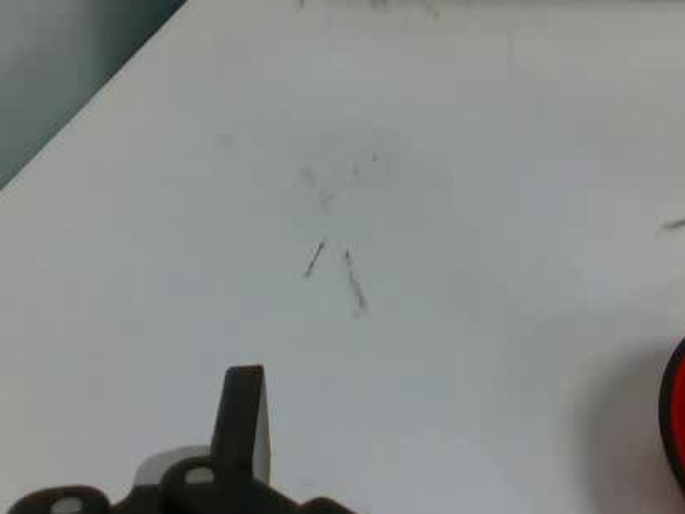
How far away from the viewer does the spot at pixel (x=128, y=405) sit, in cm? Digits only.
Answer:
46.0
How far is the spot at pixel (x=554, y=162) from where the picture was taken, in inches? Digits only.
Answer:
23.6
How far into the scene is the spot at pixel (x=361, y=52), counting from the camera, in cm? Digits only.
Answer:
64.7
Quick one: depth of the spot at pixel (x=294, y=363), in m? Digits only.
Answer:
0.487
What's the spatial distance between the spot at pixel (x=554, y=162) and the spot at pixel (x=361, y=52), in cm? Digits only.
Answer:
14.2
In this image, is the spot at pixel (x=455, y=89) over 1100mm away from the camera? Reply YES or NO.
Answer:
NO
